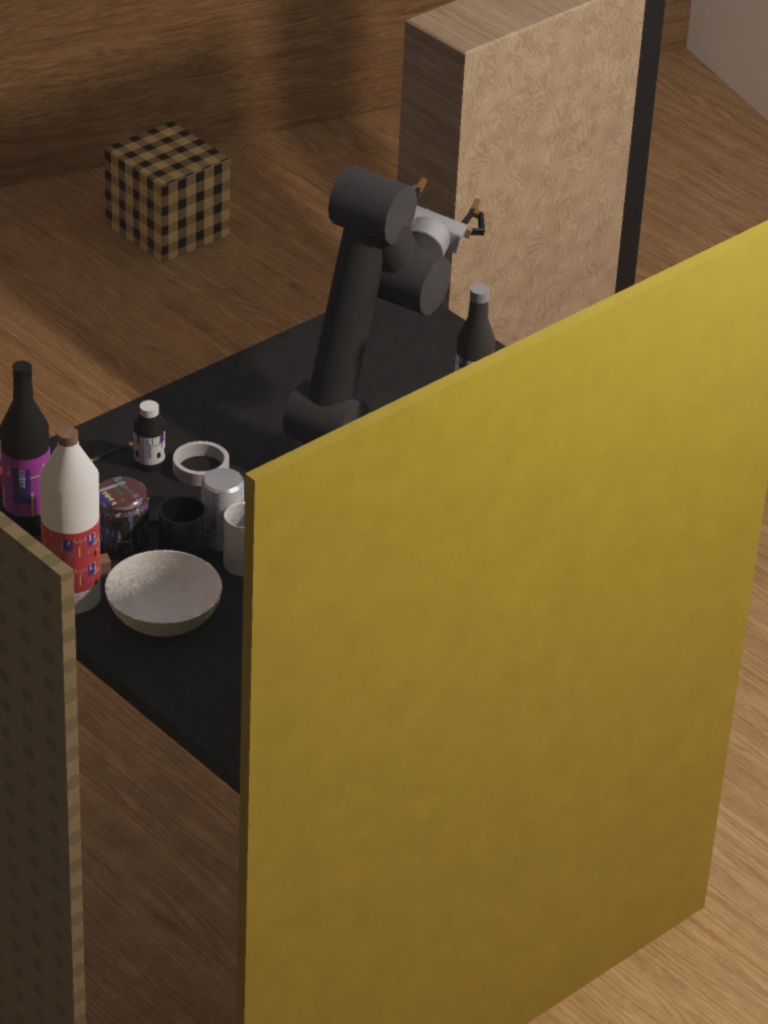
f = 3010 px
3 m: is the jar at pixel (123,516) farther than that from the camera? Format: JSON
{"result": true}
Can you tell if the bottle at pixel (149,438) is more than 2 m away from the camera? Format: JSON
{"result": true}
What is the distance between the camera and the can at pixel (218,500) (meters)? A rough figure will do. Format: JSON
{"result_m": 4.7}
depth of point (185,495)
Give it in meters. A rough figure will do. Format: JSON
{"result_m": 4.7}
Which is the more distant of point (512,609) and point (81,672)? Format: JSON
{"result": "point (81,672)"}
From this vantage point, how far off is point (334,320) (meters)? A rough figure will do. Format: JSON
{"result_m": 4.8}
